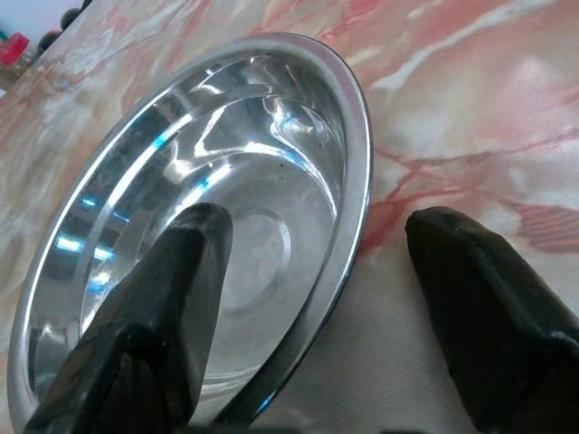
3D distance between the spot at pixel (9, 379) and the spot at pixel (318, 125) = 13.9 cm
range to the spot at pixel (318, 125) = 13.1 cm
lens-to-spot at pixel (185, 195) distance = 16.6 cm
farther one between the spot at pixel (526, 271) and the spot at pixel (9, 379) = the spot at pixel (9, 379)
